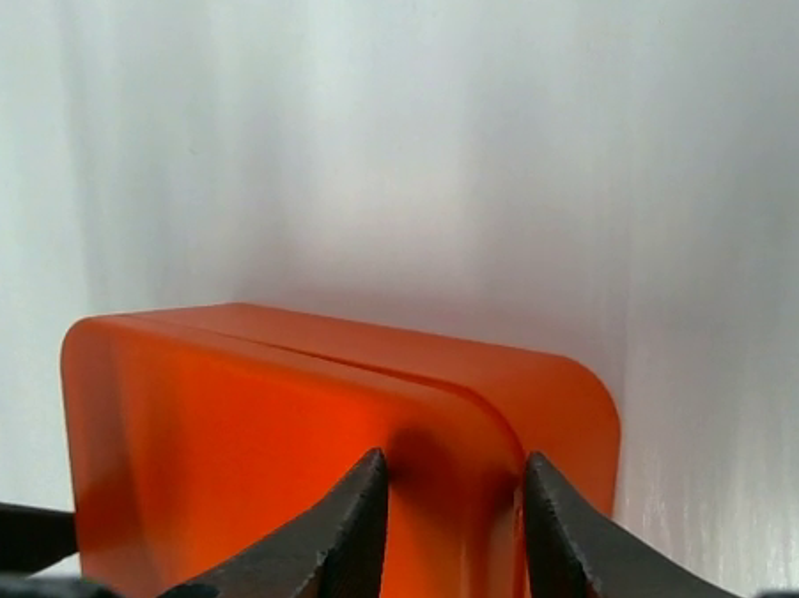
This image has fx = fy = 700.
In the left-right direction, how far is the orange box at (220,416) from the fingers in centimetres? Round it. Don't use digits. Answer: left six centimetres
What's the camera depth reading for the orange box in centimetres? Round it. Don't use digits. Answer: nineteen centimetres
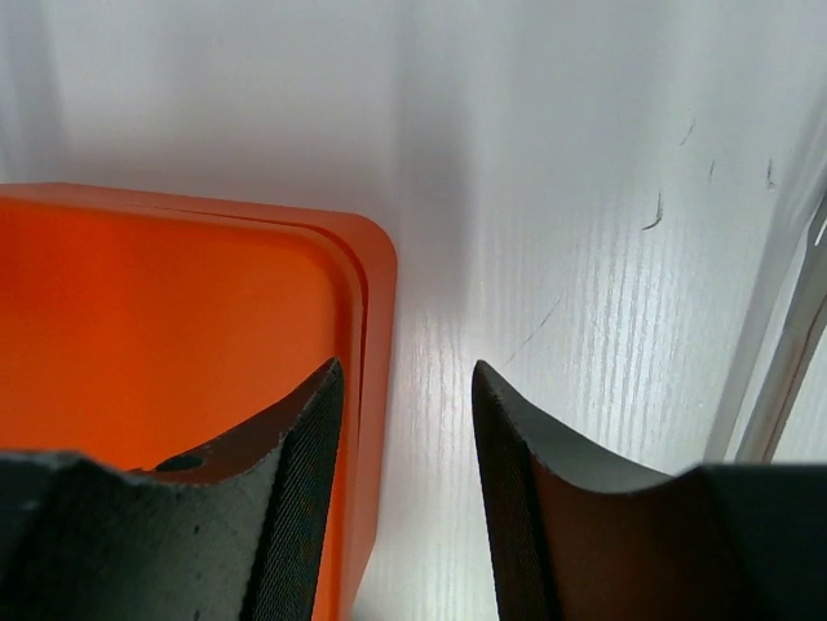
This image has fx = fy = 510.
In the left-right direction, how far is the orange tray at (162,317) from the fingers in centimetres? Round it. Don't use digits. Answer: left eight centimetres
What's the camera depth reading for the orange tray in centimetres? Round it. Don't use digits. Answer: seventeen centimetres
